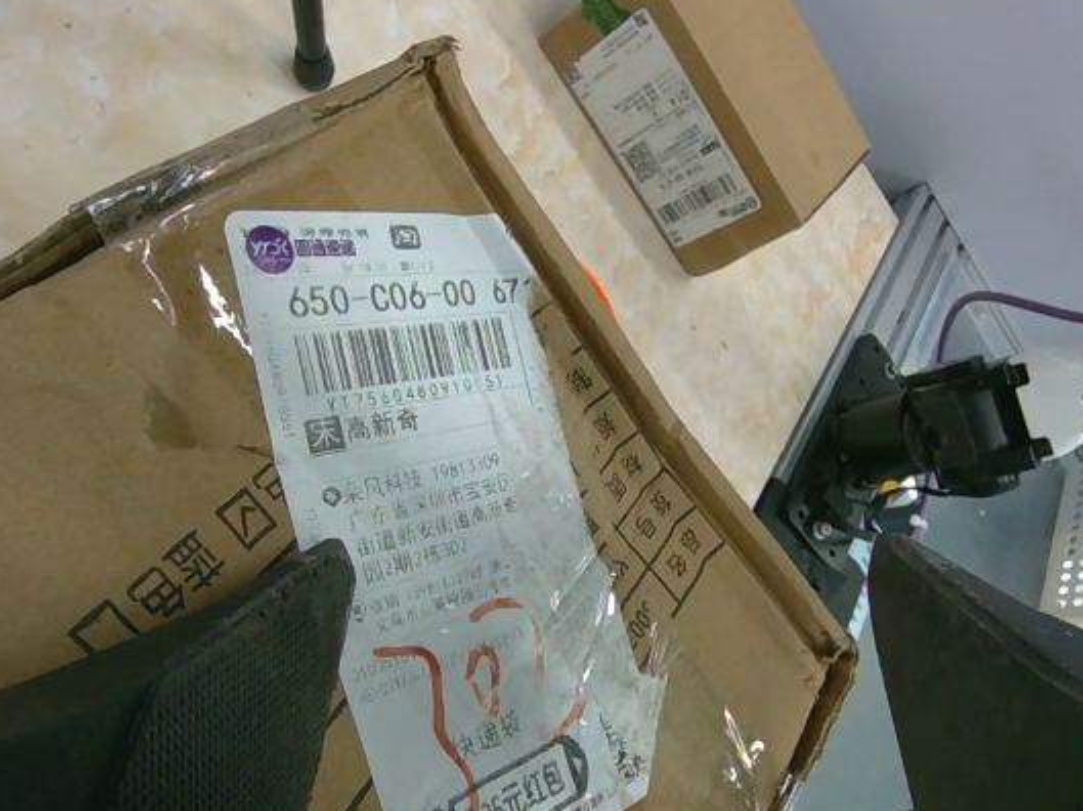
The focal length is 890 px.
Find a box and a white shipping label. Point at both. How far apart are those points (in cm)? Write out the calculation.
Box: pixel (684, 54), depth ≈ 49.0 cm
White shipping label: pixel (631, 82), depth ≈ 52.0 cm
Gap across the image ≈ 2.9 cm
Depth gap = 52.0 - 49.0 = 3.0 cm
Distance = sqrt(gap across the image^2 + depth gap^2) = sqrt(2.9^2 + 3.0^2) = 4.2 cm
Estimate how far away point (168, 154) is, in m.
0.382
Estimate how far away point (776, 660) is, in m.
0.219
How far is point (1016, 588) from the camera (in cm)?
80.9
